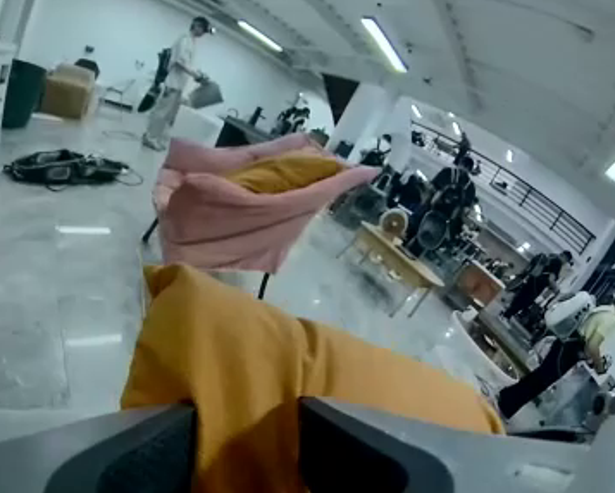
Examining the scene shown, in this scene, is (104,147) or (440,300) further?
(440,300)

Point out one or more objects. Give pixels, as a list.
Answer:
- orange pillow (271, 395)

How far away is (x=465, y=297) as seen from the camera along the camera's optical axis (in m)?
3.947

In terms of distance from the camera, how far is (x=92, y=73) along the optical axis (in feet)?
8.924

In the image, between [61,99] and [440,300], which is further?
[440,300]

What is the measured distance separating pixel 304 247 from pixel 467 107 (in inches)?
150.25

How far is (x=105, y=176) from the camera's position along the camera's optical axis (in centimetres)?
153.5

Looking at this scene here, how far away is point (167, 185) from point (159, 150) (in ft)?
8.416

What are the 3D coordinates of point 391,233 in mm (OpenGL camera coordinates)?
(858, 135, -2695)

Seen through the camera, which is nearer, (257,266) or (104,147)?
(257,266)

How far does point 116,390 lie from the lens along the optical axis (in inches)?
22.49

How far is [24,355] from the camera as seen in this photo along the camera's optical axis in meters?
0.452

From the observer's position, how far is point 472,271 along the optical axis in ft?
12.625

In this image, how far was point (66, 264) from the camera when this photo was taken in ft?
2.664

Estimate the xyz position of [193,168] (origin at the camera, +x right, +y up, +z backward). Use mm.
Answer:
(-496, 363, -1085)

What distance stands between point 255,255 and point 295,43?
6028mm

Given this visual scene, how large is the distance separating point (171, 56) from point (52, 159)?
2.129 metres

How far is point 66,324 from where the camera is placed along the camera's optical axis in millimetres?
621
